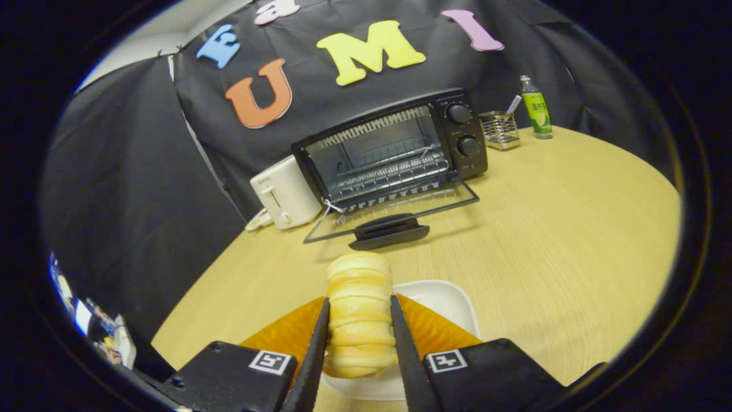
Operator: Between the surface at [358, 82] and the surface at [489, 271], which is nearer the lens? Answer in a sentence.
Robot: The surface at [489, 271] sits closer.
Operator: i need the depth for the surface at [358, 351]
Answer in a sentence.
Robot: I'd estimate 9.1 centimetres.
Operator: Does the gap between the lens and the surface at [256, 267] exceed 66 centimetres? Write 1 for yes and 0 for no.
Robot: 0
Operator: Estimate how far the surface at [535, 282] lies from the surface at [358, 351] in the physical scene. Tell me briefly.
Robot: Just about 17.2 centimetres.
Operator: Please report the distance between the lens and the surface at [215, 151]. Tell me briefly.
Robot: 82.5 centimetres.
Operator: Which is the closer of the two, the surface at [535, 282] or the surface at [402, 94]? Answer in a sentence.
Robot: The surface at [535, 282] sits closer.
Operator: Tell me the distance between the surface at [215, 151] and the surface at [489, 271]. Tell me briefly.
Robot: About 110.8 centimetres.
